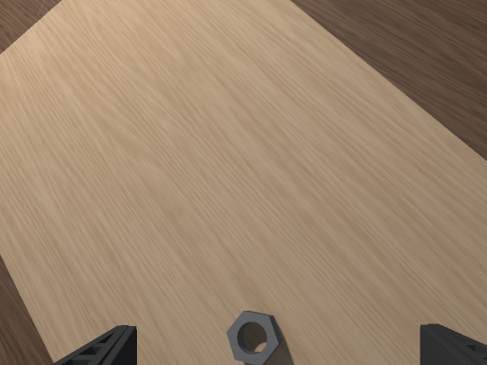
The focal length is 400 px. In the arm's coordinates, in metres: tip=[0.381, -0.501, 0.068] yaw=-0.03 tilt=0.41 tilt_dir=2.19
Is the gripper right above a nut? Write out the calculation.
Nut: pixel (241, 345)
Where the gripper would land: (316, 329)
Gap right in the image ≈ -0.041 m
Gap up in the image ≈ -0.008 m
Image right, in the arm's axes = (cos(yaw), sin(yaw)) = (cos(-0.03), sin(-0.03)) = (1.000, -0.030)
Image up, in the arm's axes = (-sin(yaw), cos(yaw)) = (0.030, 1.000)
Move = gap right × image right + gap up × image up = -0.041 × (1.000, -0.030) + (-0.008) × (0.030, 1.000) = (-0.041, -0.007) m
Goal = tip + move = (0.381, -0.501) + (-0.041, -0.007) = (0.340, -0.508) m
Length of the move = √((-0.041)² + (-0.007)²) = 0.042 m
Lined up (within 0.02 m)? 0.042 ≥ 0.02, so no
